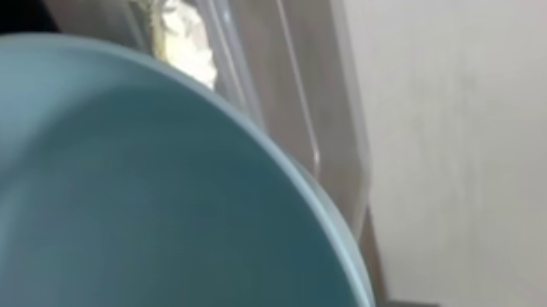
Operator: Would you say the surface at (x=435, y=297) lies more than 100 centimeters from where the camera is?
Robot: Nope
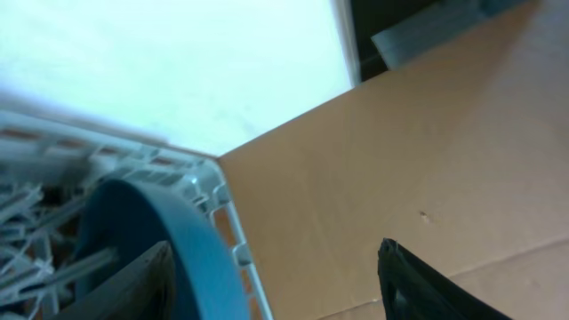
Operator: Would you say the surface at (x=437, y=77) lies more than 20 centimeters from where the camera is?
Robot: Yep
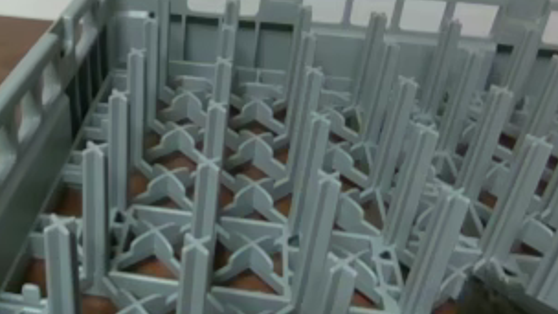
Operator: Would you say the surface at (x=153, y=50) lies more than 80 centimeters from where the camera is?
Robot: Nope
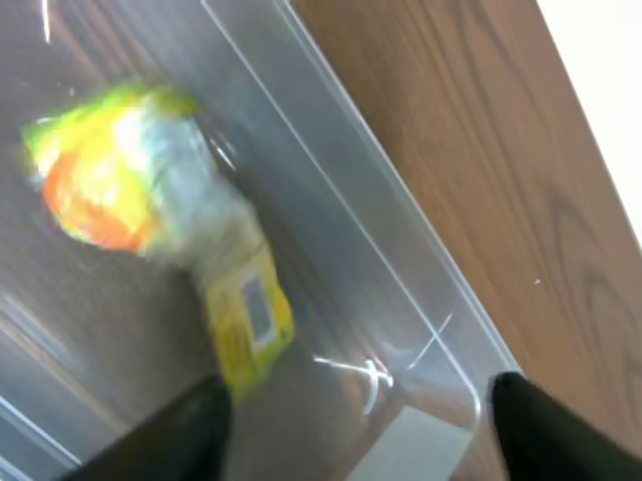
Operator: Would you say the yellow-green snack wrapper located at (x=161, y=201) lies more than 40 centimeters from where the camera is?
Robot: Nope
